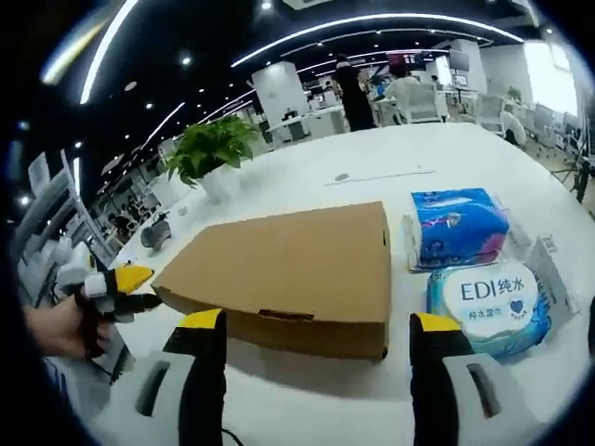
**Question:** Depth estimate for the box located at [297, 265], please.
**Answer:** 158 mm

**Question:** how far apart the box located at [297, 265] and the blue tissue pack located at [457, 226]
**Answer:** 192 mm

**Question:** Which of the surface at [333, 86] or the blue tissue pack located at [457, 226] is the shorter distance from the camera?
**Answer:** the blue tissue pack located at [457, 226]

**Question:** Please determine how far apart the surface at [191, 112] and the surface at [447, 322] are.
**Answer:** 6801 mm

